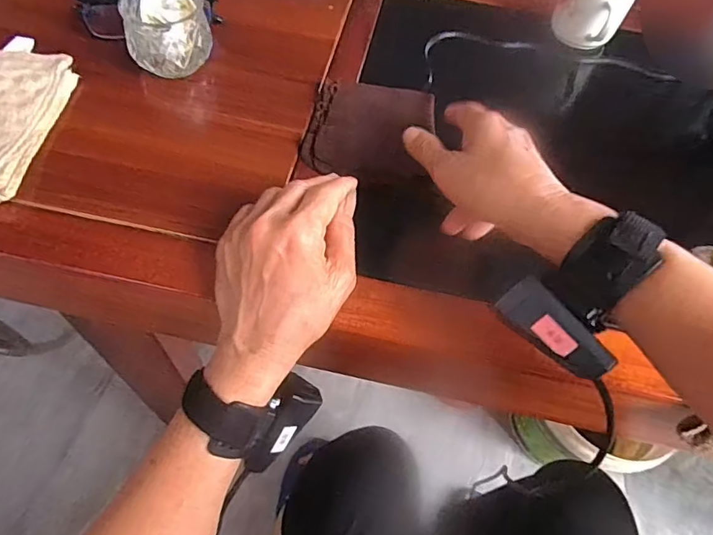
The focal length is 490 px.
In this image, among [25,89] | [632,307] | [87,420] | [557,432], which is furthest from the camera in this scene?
[87,420]

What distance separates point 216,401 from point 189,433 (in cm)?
2.7

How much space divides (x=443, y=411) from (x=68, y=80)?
85.0cm

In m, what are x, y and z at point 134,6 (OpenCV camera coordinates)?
(-0.199, -0.233, 0.424)

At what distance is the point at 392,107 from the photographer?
1.510ft

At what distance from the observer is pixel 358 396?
1.046 meters

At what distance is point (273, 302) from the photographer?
309mm

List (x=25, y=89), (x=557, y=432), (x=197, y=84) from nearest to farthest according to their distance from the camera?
(x=25, y=89), (x=197, y=84), (x=557, y=432)

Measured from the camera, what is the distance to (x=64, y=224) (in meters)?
0.422

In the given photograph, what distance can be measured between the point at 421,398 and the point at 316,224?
2.567 ft

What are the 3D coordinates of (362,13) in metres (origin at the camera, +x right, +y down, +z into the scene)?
(0.006, -0.282, 0.535)

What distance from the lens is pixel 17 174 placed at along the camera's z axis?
0.380 meters

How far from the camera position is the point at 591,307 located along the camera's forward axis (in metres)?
0.288

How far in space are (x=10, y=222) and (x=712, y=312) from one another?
48.8 cm

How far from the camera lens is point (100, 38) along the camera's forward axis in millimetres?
449

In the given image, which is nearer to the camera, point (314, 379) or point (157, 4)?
point (157, 4)

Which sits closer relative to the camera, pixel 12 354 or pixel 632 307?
pixel 632 307

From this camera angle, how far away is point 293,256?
302 mm

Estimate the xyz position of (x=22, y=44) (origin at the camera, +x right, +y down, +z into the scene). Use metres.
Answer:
(-0.318, -0.212, 0.449)

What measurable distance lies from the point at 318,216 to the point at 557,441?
74.6 cm

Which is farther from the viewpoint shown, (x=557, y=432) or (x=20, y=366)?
(x=20, y=366)

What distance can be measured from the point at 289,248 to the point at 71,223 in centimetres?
24.5

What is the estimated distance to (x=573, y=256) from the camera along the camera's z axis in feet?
0.931
